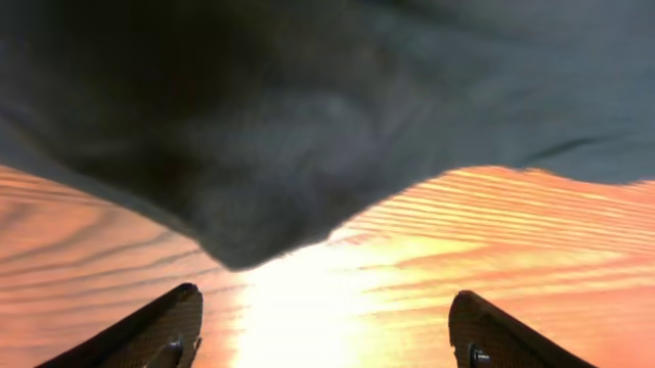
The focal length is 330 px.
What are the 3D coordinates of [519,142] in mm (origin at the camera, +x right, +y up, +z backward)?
(89, 20, -154)

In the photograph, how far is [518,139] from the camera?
15.3 centimetres

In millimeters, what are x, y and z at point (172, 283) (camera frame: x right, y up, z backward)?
(-75, -47, -158)

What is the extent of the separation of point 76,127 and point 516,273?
0.743 ft

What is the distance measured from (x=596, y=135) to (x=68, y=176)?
23.4 centimetres

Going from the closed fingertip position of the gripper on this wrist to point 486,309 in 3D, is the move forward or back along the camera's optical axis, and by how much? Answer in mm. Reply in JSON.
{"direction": "back", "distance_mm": 18}

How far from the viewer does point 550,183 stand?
16.7 cm

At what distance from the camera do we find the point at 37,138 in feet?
0.397

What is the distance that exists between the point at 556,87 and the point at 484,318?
0.119m

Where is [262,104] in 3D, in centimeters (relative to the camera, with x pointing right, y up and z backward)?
(-2.6, 3.1, -12.8)

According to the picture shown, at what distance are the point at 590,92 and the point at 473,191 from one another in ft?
0.219

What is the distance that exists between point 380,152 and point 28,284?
167 mm

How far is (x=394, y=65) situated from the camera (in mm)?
130

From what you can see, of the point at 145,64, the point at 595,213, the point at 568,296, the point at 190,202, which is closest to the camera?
the point at 145,64

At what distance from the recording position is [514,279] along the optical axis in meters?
0.194

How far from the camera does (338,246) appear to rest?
164 millimetres

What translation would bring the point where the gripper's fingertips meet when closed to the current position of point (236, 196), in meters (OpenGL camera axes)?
(-0.039, 0.029, -0.048)

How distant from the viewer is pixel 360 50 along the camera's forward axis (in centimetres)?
12.5

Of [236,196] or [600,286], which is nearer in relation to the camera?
[236,196]

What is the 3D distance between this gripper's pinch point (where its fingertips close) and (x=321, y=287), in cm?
8.1

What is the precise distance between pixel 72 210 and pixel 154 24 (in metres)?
0.083

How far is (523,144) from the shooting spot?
154 mm

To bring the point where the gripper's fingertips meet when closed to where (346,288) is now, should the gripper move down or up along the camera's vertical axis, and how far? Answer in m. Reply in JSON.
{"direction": "down", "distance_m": 0.022}

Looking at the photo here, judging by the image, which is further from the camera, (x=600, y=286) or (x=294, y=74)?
(x=600, y=286)

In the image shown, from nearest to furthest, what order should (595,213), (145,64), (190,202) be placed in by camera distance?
1. (145,64)
2. (190,202)
3. (595,213)

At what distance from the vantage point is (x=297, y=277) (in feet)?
0.553
